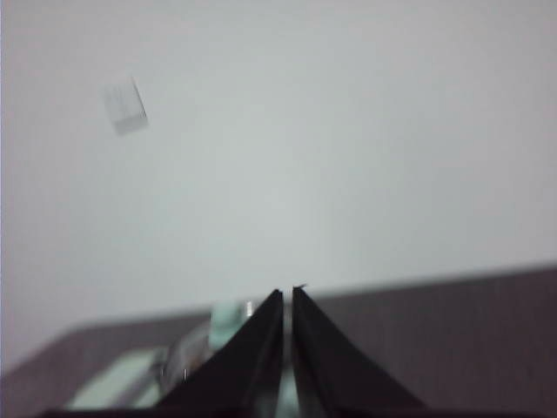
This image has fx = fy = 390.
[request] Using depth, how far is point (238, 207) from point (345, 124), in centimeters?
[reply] 27.3 centimeters.
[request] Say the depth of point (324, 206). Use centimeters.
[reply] 76.5 centimeters.
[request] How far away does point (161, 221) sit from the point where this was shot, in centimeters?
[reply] 84.6 centimeters.
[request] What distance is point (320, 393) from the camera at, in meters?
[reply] 0.074 meters.
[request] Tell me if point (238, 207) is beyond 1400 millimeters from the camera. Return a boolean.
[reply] False
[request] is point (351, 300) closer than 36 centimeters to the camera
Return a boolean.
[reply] False
